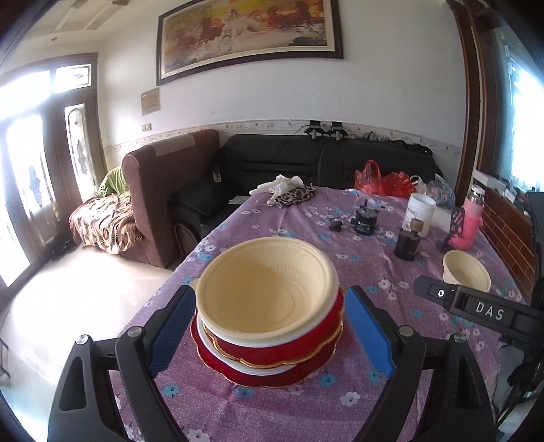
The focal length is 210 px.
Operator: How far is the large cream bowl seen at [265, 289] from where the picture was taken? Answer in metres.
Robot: I'd estimate 0.252 m.
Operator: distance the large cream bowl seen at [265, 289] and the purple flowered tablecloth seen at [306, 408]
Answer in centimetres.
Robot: Looks like 16.8 cm.
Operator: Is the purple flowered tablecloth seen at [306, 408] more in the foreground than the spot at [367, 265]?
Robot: yes
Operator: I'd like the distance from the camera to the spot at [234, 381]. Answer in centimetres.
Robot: Roughly 18.5 cm.
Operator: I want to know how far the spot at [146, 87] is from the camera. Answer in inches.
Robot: Its depth is about 66.5 in.
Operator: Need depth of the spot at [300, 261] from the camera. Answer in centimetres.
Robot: Estimated at 24.2 cm.
